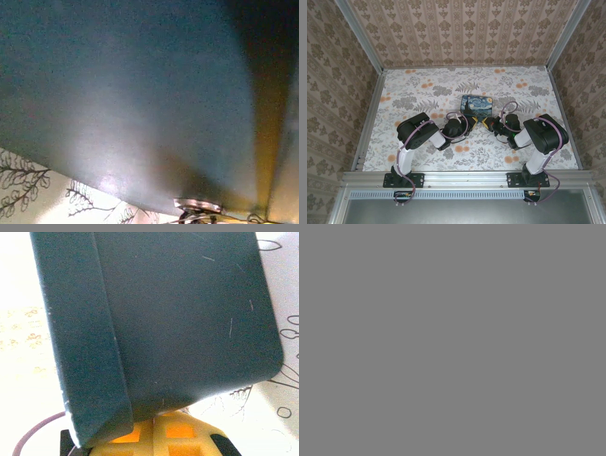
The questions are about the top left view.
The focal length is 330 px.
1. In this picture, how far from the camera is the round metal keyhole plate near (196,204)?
8.3cm
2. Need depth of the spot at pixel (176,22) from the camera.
3.5cm
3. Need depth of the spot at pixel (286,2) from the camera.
3.0cm
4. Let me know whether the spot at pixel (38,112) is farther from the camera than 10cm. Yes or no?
no
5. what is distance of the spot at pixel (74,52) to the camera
4.2cm
